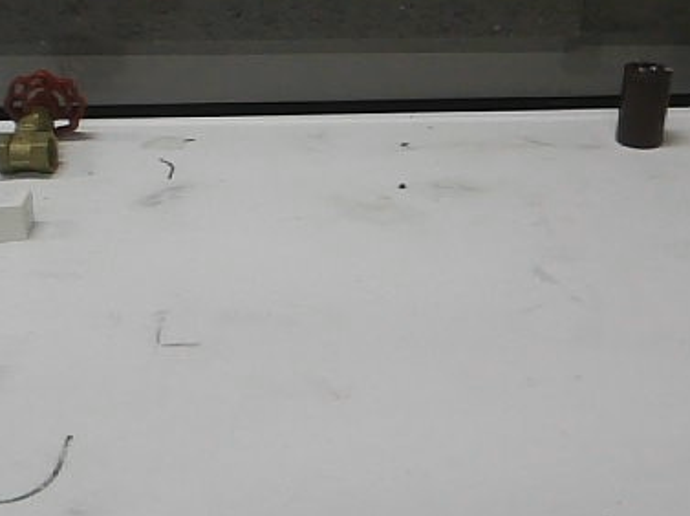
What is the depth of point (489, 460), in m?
0.336
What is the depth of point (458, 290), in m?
0.444
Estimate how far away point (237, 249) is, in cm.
48.4
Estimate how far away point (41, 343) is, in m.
0.406
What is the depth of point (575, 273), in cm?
45.4
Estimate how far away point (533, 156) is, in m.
0.590
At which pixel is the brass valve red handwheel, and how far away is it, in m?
(43, 103), 0.600 m
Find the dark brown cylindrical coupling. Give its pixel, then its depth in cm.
(643, 86), 57.6 cm
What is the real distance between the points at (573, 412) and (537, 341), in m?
0.049
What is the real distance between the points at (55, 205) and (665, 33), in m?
0.426
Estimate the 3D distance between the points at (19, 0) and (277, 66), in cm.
18.3
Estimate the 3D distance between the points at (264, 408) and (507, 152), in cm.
29.1
